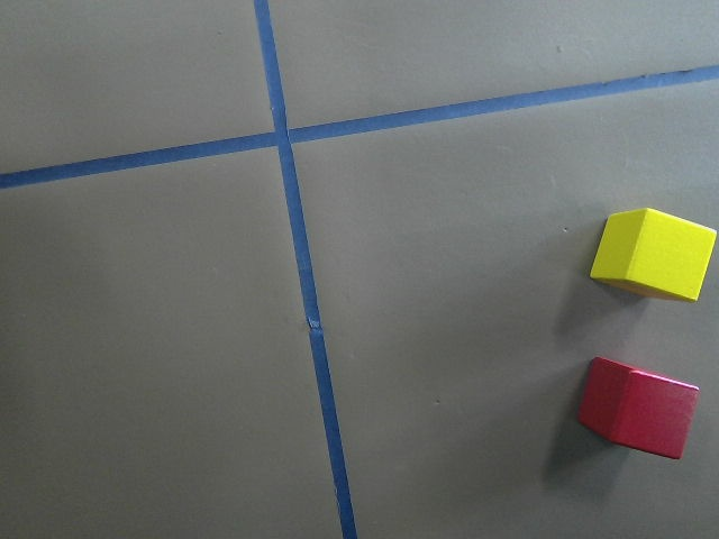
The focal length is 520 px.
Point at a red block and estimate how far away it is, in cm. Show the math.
Pixel: (640, 409)
Endpoints: (626, 444), (647, 372)
Apparent span = √((647 − 626)² + (444 − 372)²) = 75 px
Actual span ≈ 4.7 cm
Depth = focal length × actual span ÷ apparent span = 520 × 4.7 ÷ 75 = 32.6 cm
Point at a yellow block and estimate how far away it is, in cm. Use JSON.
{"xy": [655, 253], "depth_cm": 32.8}
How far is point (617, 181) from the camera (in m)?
0.377
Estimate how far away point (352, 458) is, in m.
0.369
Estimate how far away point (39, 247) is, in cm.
35.6
